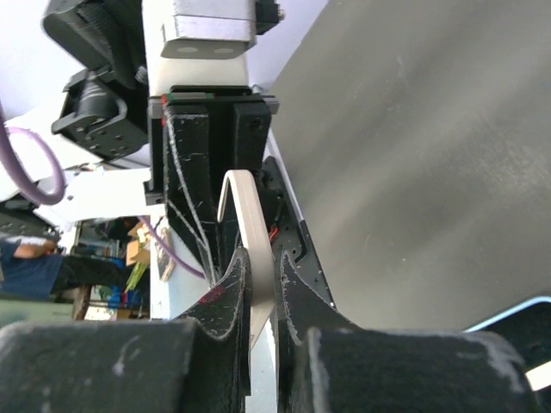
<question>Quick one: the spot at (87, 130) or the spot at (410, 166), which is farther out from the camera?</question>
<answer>the spot at (410, 166)</answer>
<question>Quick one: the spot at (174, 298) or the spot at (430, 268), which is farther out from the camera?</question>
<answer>the spot at (174, 298)</answer>
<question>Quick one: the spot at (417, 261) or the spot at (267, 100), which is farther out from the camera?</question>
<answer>the spot at (417, 261)</answer>
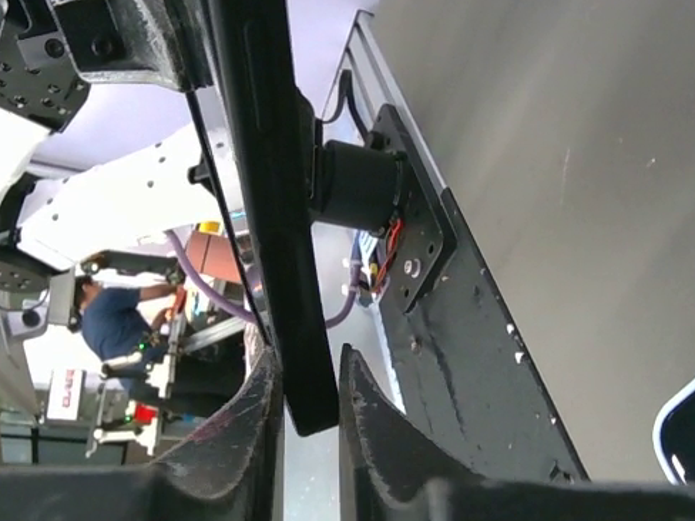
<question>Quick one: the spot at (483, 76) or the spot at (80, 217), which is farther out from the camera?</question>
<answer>the spot at (80, 217)</answer>
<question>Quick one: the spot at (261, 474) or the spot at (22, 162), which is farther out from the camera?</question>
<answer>the spot at (22, 162)</answer>
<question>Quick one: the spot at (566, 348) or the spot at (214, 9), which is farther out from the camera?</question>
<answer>the spot at (566, 348)</answer>
